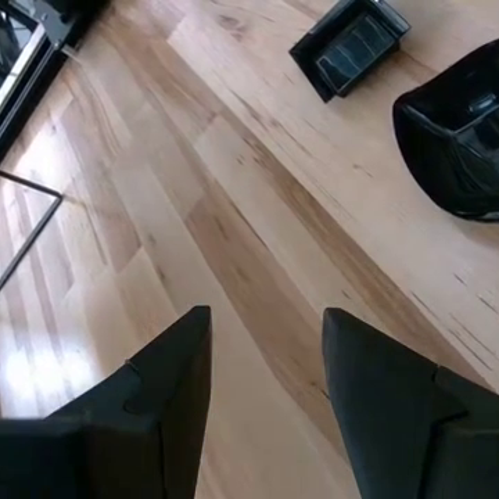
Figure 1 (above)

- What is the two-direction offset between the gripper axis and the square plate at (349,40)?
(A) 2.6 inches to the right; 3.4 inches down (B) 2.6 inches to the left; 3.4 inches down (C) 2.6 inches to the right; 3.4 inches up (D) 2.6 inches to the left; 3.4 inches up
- (C) 2.6 inches to the right; 3.4 inches up
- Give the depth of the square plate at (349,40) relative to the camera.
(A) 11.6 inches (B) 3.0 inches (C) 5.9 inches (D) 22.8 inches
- (A) 11.6 inches
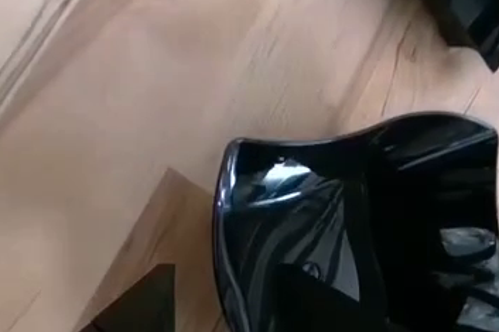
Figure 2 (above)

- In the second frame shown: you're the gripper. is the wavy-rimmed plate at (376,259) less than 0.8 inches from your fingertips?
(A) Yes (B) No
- (B) No
